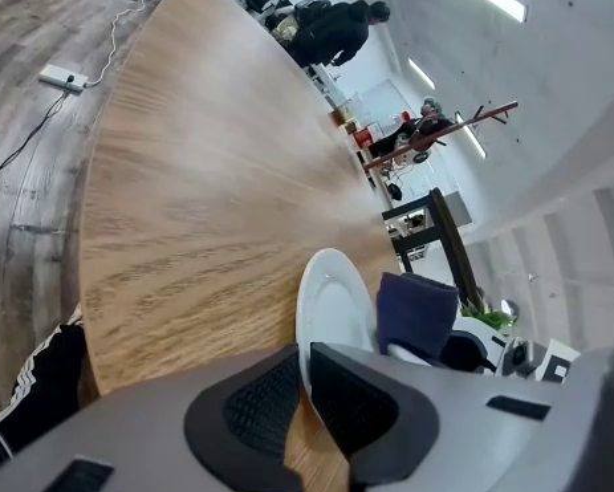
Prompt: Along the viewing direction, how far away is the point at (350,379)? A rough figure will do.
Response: 3 in

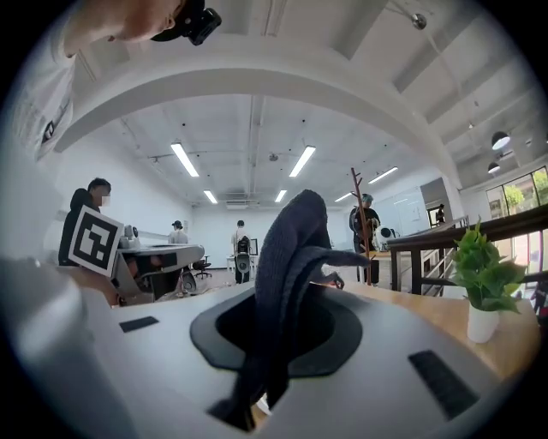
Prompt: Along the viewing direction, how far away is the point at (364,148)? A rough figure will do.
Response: 134 in

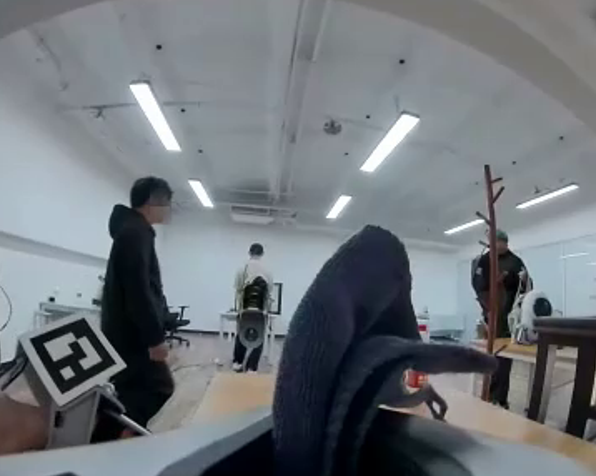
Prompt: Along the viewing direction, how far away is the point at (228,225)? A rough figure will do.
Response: 225 in

